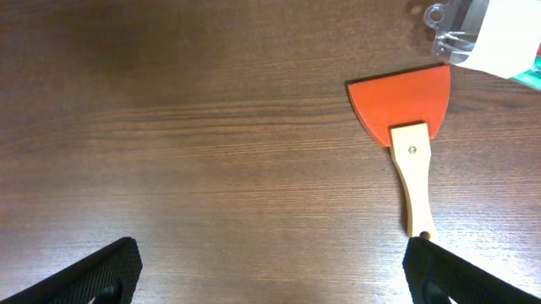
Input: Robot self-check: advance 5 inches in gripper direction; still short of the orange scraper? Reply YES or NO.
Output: YES
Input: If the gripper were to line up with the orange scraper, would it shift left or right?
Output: right
